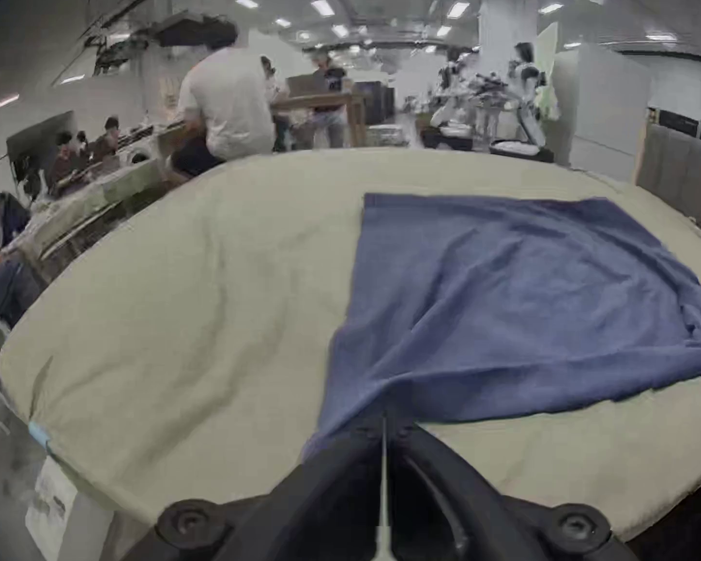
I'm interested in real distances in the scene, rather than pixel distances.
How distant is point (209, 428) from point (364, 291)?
18.4cm

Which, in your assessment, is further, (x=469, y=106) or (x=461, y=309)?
(x=469, y=106)

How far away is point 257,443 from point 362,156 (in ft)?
2.957

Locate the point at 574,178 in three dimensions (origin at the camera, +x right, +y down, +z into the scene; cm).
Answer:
(77.2, -37.6, 70.9)

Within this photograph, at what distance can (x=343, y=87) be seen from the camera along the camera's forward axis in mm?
1891

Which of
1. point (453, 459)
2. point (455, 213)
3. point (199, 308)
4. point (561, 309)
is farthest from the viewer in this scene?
point (455, 213)

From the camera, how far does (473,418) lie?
0.484ft

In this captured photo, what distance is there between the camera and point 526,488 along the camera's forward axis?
0.106m

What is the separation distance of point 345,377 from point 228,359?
0.334 ft

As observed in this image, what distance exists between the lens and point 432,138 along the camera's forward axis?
10.615 ft

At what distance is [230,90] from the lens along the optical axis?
3.771 feet

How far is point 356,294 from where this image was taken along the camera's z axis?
0.270 metres

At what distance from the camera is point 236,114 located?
48.23 inches

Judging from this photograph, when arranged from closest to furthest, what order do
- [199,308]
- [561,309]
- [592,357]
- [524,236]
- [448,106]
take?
[592,357] < [561,309] < [199,308] < [524,236] < [448,106]

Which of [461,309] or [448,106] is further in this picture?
[448,106]

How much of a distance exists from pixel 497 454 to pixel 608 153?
3706mm

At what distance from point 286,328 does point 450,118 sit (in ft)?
13.116

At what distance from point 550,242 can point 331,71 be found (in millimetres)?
2304

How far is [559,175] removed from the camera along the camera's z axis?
721mm

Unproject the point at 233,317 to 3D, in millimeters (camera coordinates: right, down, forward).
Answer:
(-115, 35, 255)

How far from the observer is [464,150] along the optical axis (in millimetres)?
3190

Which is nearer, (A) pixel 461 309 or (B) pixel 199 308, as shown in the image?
(A) pixel 461 309

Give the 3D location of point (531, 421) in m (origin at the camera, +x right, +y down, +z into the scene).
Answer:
(0.115, 0.091, 0.136)
